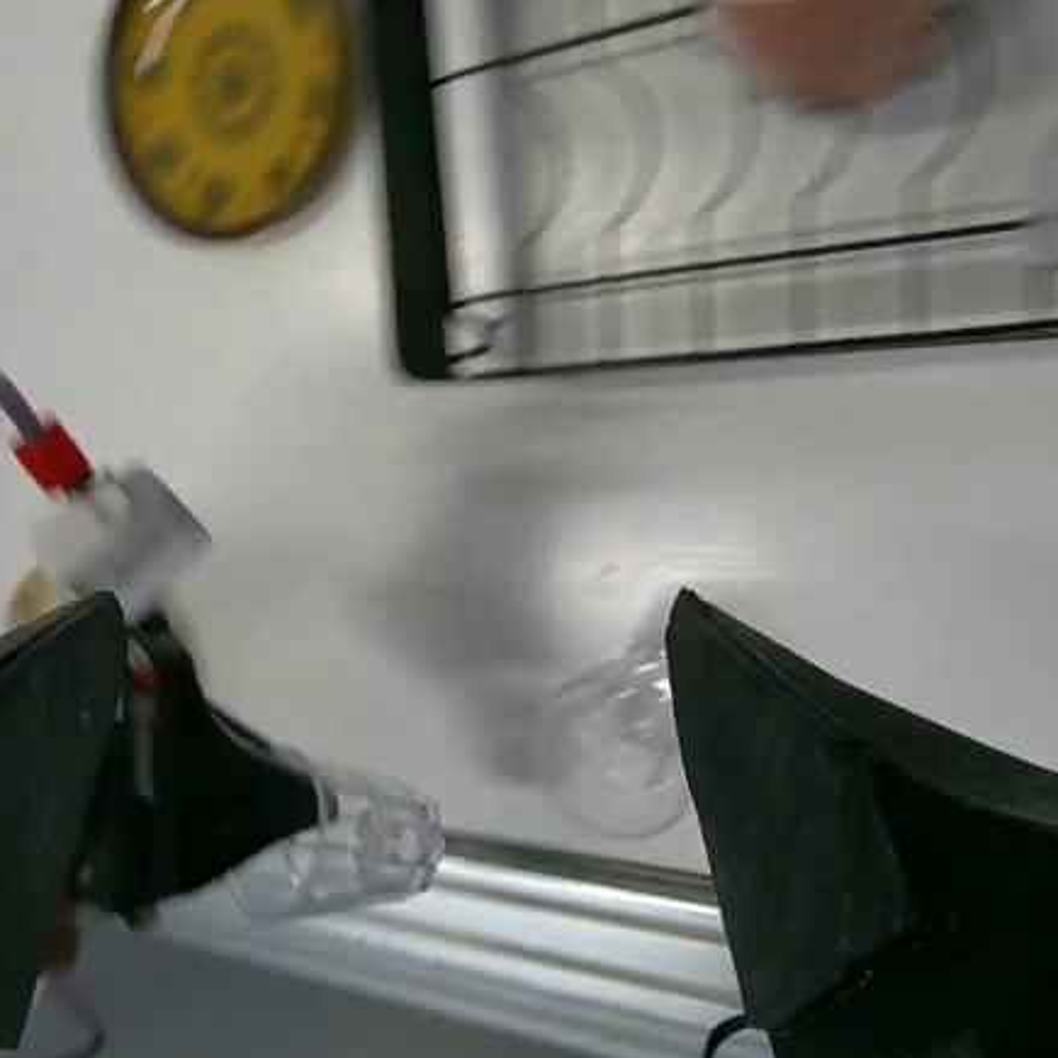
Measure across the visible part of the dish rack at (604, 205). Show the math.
Real span ≈ 22.5 cm
Edges: (385, 149), (1039, 149)
Span in the image = 1039 − 385 = 654 px
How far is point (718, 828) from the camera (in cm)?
12.2
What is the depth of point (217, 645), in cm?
54.1
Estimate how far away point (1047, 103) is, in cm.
30.2
